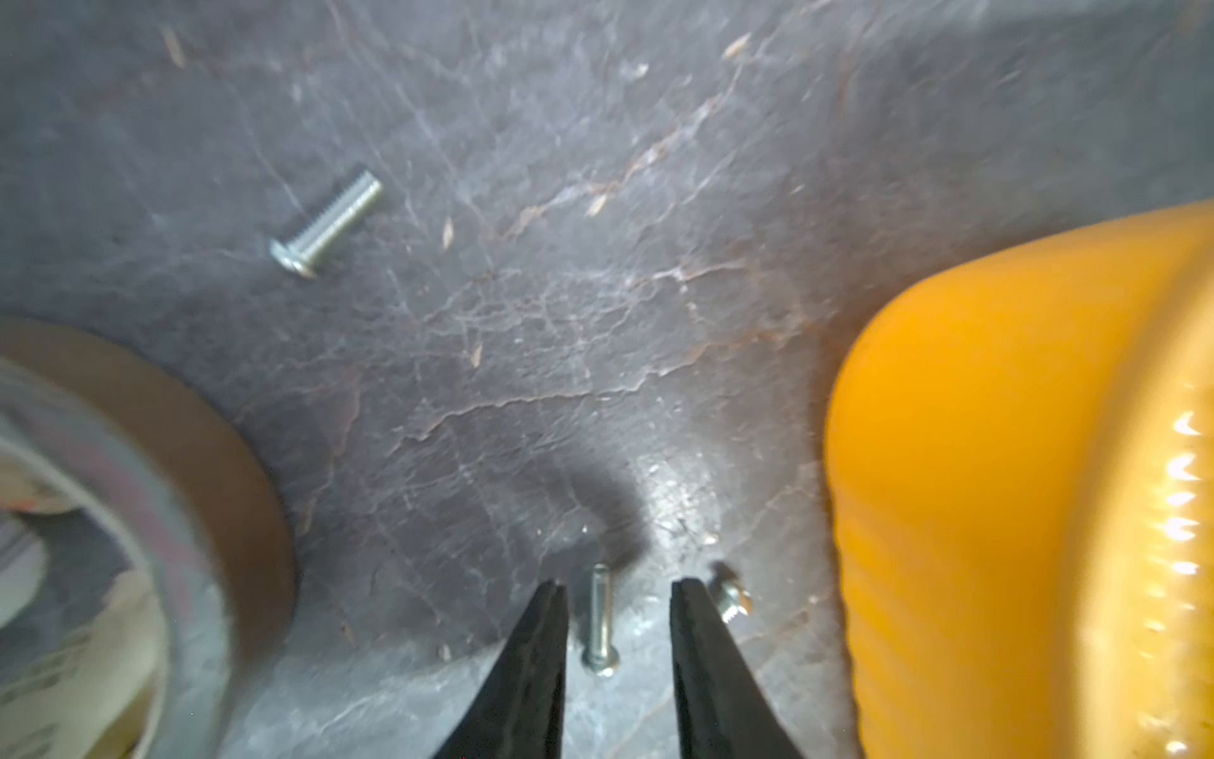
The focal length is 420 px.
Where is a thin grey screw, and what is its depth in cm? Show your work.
Location: (297, 254)
Opposite edges: (285, 267), (362, 171)
Apparent span = √((362 - 285)² + (267 - 171)²) = 123 px
Real span ≈ 2.3 cm
Depth = focal length · real span / apparent span = 420 · 2.3 / 123 = 7.9 cm
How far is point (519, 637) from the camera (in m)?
0.08
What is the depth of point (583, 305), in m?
0.10
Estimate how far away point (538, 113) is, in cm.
9.1
